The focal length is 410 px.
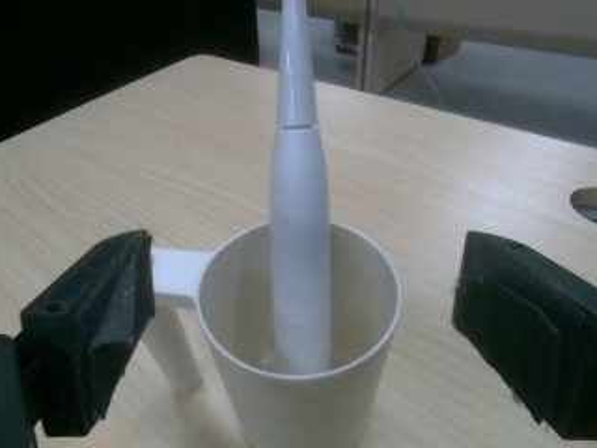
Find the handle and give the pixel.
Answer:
(172, 312)

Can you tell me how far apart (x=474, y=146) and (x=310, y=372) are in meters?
0.309

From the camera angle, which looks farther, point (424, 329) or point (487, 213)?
point (487, 213)

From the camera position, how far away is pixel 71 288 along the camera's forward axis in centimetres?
6.8

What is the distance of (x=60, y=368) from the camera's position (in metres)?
0.062

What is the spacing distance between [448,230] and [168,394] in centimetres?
22.4

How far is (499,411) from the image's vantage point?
21.2 centimetres

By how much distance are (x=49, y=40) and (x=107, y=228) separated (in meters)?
0.397

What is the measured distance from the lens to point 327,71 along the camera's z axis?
231.9 centimetres

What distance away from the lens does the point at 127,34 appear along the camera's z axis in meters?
0.652

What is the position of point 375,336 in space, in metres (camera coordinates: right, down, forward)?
(0.033, 0.049, 0.178)

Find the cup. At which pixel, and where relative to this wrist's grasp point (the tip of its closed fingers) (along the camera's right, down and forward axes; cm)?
(305, 406), offset (0.2, 5.3, 2.5)

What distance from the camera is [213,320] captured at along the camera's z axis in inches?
6.29

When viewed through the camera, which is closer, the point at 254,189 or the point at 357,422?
the point at 357,422

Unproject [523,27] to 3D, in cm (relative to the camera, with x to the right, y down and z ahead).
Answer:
(74.9, -65.9, 141.4)

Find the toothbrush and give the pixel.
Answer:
[299, 232]

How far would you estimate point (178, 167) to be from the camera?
1.261 feet

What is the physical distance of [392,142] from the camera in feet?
1.322

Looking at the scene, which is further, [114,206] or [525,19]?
[525,19]

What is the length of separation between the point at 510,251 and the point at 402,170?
29.1 cm
